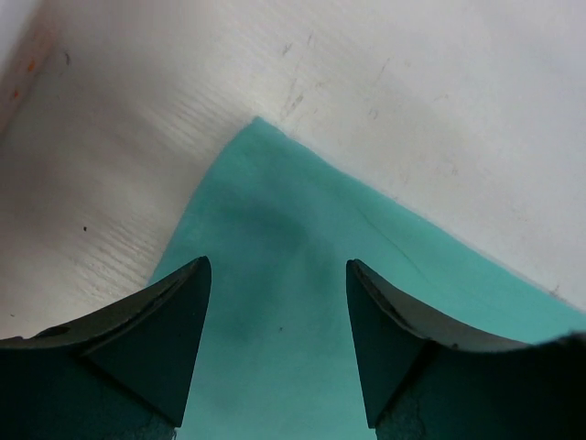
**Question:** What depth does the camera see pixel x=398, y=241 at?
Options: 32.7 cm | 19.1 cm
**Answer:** 19.1 cm

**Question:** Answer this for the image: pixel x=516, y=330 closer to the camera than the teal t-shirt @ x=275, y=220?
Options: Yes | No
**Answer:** No

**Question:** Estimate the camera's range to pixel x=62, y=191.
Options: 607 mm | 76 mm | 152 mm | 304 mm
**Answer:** 152 mm

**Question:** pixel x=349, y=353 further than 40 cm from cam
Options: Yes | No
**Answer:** No

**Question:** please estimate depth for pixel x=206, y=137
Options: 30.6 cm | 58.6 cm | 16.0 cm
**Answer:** 16.0 cm

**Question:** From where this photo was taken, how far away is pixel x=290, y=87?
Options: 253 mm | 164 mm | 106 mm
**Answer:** 164 mm

